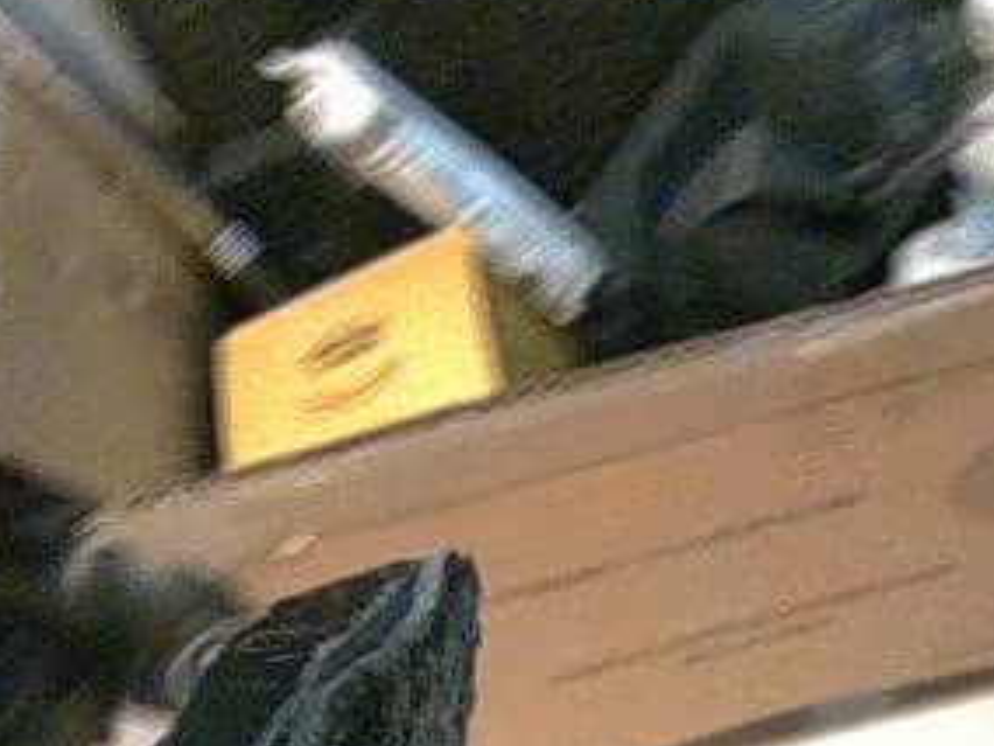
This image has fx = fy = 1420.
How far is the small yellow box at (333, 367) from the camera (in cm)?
48.1
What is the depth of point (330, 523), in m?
0.430
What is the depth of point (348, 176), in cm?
49.4
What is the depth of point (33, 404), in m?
0.421
